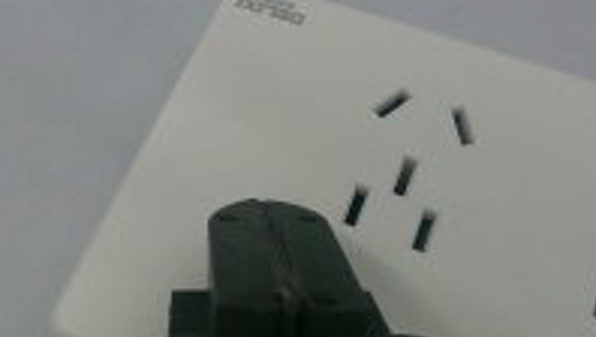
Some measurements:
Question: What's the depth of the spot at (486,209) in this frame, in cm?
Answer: about 12.3 cm

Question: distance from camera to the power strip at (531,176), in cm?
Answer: about 12.7 cm

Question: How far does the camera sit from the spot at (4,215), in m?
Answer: about 0.141 m

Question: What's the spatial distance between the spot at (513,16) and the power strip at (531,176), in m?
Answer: about 0.064 m

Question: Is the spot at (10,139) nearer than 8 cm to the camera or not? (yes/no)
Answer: no

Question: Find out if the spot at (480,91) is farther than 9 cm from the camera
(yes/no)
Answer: yes

